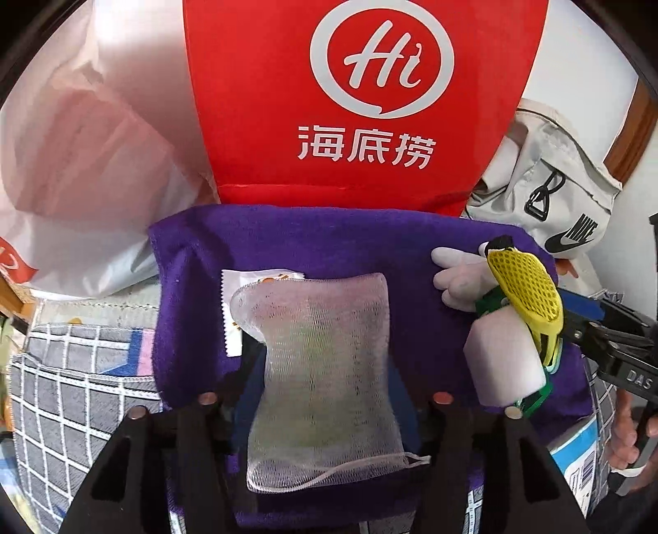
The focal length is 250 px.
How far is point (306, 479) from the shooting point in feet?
0.314

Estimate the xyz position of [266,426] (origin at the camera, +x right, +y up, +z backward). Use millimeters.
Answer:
(-28, -67, -105)

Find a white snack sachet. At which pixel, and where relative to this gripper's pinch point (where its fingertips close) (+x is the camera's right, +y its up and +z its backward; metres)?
[233, 339], offset (-0.061, -0.002, -0.029)

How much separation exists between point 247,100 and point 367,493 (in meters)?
0.237

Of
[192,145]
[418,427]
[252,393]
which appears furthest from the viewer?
[192,145]

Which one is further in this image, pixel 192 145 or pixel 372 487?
pixel 192 145

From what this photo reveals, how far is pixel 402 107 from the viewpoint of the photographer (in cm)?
12.3

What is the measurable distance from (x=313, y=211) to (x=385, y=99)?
0.099 m

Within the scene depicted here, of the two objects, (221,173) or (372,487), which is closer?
(372,487)

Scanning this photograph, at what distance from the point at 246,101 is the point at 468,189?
18.9cm

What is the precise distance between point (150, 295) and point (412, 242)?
0.744 ft

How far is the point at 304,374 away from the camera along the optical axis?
0.393 ft

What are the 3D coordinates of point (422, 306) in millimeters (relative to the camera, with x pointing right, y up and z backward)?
(77, -17, -190)

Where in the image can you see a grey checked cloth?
[62,390]

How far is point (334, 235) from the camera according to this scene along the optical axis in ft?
0.637

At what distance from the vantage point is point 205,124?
0.125m

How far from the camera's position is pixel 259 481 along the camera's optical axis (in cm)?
9.3

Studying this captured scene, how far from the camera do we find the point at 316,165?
0.162 m

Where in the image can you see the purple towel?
(288, 242)

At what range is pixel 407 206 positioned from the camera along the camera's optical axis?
0.199 metres
